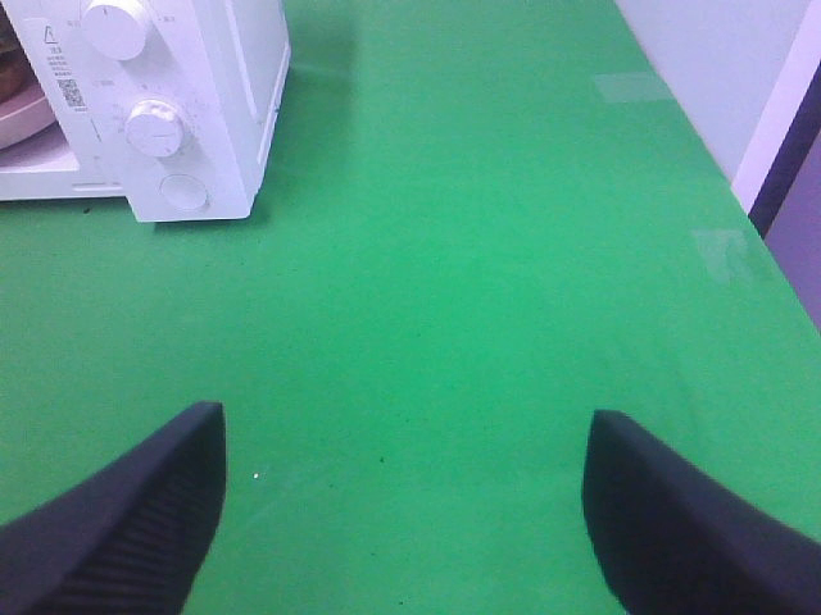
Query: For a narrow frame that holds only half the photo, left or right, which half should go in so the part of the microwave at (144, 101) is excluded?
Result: Right
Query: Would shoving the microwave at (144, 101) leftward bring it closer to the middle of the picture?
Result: No
